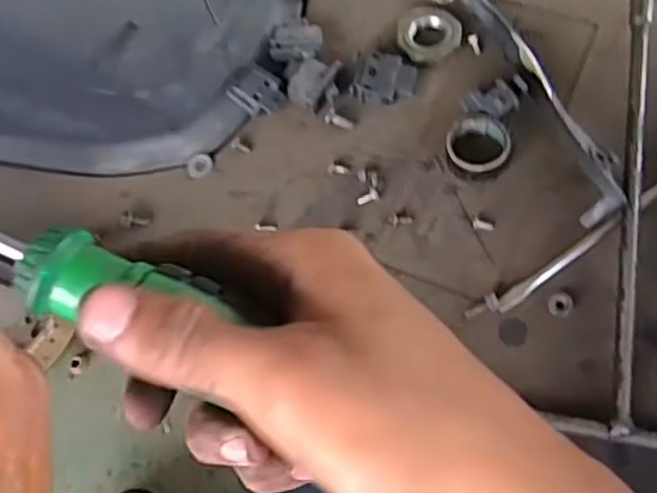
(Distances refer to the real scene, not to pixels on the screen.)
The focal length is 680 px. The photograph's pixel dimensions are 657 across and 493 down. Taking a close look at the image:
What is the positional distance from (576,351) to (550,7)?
0.246 metres

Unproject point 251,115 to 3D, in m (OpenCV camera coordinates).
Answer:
(-0.054, -0.092, 0.469)

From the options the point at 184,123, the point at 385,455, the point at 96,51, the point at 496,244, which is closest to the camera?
the point at 385,455

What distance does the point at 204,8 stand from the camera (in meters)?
0.408

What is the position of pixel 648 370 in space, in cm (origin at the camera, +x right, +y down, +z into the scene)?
(17.2, 6.6, 36.9)

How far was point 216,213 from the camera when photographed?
1.489 feet

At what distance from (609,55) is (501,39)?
7.5cm

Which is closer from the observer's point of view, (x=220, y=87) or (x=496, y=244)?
(x=496, y=244)

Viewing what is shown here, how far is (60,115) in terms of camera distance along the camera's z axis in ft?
1.392

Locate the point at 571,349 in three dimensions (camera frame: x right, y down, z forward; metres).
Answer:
(0.136, 0.057, 0.384)

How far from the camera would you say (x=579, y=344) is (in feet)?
1.257

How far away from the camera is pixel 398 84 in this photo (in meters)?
0.453

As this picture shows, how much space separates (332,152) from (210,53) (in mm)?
102

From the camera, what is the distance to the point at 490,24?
0.466 meters

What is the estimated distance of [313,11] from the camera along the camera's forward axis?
0.505 metres

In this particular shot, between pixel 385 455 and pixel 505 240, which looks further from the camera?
pixel 505 240

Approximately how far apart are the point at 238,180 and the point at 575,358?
0.780 ft

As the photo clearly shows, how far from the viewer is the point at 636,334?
0.371 m

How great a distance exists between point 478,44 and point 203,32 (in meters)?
0.188

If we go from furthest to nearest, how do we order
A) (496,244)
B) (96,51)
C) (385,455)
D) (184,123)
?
(184,123), (496,244), (96,51), (385,455)

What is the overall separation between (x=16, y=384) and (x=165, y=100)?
187 mm

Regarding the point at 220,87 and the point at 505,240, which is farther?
the point at 220,87

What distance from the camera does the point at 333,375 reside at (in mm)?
180
